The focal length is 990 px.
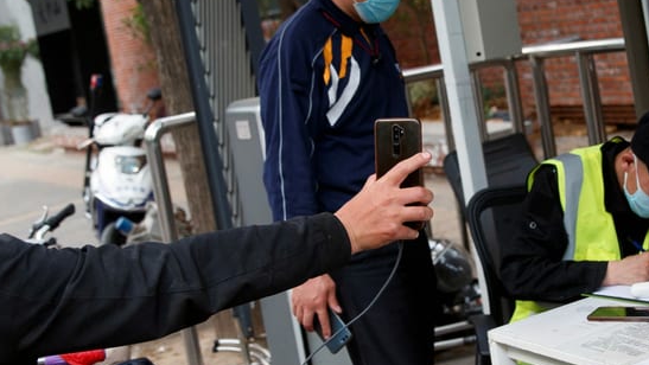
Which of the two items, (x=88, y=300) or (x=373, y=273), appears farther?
(x=373, y=273)

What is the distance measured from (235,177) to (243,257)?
11.0ft

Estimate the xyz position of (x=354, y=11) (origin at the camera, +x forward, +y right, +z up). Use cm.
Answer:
(336, 10, 58)

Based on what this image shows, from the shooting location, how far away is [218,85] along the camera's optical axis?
5.01 m

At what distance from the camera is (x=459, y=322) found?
5.55 meters

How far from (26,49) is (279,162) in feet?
72.7

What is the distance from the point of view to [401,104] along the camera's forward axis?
3423 mm

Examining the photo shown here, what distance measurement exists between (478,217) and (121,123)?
190 inches

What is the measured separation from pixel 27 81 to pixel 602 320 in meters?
24.9

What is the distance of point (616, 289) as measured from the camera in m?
3.02

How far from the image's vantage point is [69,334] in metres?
1.60

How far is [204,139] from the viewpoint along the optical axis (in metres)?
5.11

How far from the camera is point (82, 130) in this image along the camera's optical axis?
20706 millimetres

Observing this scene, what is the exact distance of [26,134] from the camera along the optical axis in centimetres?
2529

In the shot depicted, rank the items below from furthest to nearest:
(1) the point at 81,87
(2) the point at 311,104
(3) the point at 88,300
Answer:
(1) the point at 81,87 > (2) the point at 311,104 > (3) the point at 88,300

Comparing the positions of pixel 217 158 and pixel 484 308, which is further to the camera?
pixel 217 158

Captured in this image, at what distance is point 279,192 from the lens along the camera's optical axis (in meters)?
3.24

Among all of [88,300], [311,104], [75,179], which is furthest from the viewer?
[75,179]

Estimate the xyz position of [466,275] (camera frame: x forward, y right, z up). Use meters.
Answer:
(5.41, 0.76, -0.50)

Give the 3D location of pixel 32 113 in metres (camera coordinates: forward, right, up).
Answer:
(26.09, -7.78, 1.85)

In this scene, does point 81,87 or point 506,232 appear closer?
point 506,232

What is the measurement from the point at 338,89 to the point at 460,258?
7.92 feet

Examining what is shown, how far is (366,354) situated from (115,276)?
5.69 ft
